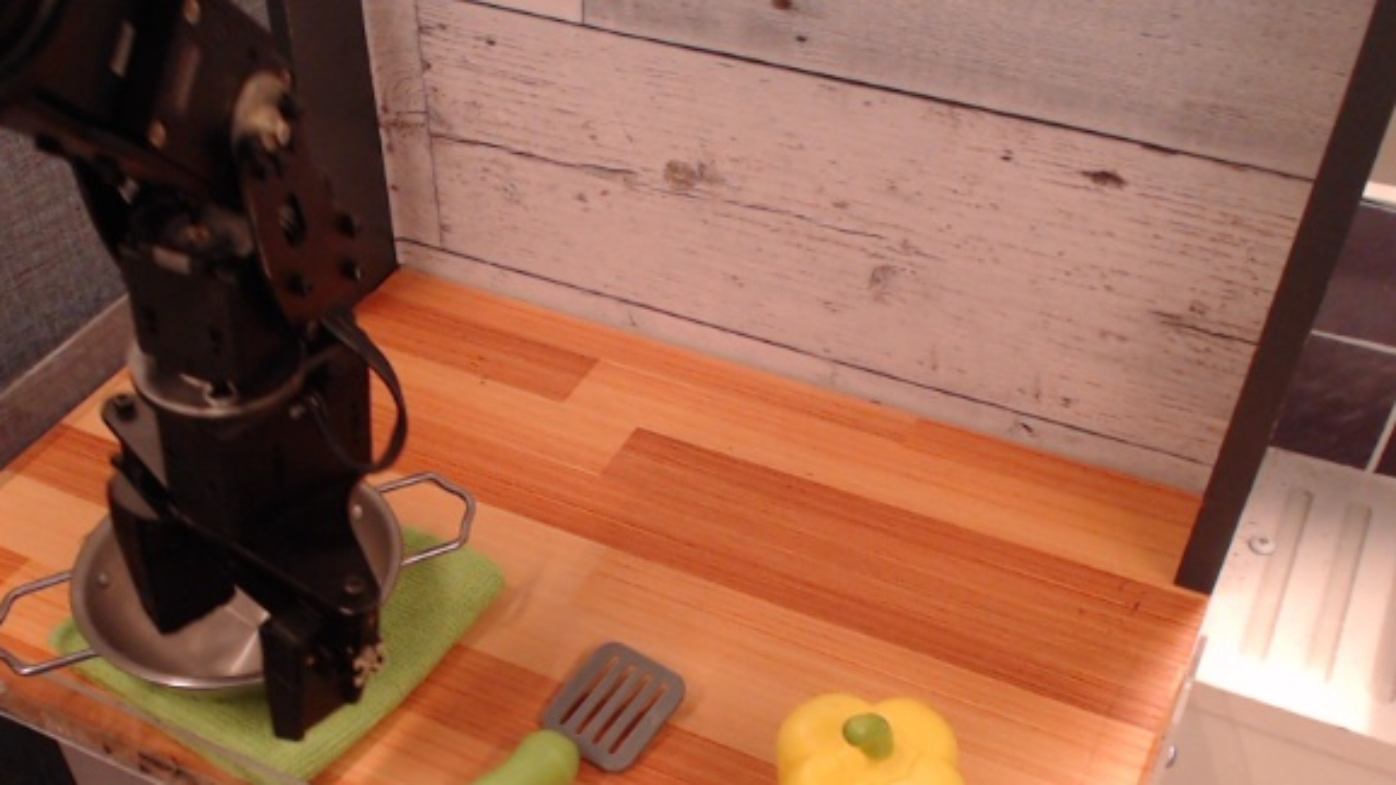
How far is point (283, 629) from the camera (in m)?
0.364
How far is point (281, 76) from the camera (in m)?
0.291
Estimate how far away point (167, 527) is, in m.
0.400
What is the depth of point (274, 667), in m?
0.374
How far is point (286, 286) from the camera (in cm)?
31.3
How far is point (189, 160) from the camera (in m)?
0.271
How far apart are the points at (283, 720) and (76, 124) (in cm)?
18.3
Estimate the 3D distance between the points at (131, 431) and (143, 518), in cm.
2.3
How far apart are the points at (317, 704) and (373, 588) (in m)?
0.057
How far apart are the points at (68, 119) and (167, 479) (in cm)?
13.5
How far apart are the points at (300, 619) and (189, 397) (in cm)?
6.5
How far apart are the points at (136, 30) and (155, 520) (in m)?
0.168
